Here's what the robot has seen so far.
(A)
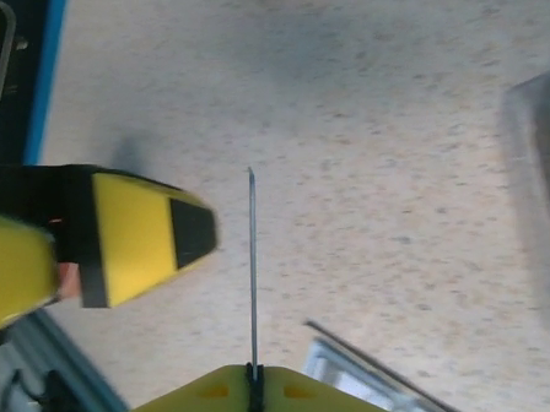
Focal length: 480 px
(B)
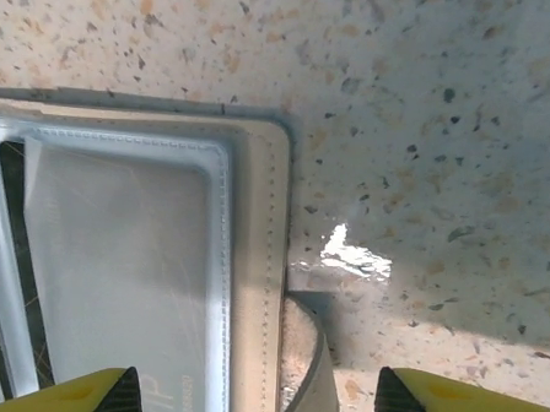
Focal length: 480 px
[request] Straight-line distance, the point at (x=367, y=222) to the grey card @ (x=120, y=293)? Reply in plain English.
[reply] About 6.9 cm, straight-line.
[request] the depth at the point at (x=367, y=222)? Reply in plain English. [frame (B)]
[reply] The camera is 10.3 cm from the point at (x=367, y=222).
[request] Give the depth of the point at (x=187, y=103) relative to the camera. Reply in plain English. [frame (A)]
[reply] I'd estimate 41.8 cm.
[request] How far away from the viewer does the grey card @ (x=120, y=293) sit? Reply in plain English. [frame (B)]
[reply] About 12.8 cm from the camera.
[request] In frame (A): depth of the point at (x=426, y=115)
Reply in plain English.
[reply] It's 27.3 cm away.
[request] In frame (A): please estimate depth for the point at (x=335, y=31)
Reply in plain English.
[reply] About 31.7 cm.
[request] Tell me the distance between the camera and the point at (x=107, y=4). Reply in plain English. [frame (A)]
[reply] Depth: 52.1 cm.
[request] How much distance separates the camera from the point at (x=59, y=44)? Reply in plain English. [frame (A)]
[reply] It's about 60.3 cm away.
